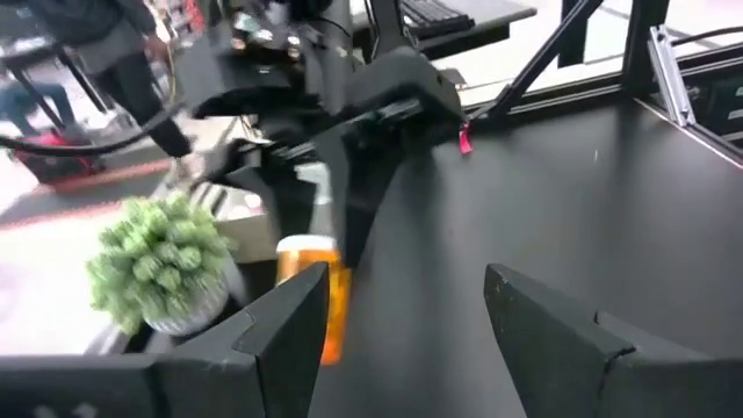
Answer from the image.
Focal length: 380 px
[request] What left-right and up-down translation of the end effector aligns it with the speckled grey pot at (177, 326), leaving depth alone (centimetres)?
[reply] Left by 22.0 centimeters and down by 19.2 centimeters.
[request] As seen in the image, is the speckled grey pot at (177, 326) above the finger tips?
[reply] No.
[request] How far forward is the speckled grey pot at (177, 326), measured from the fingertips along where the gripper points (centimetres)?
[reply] 23.2 centimeters.
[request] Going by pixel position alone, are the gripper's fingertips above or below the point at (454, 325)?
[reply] Above.
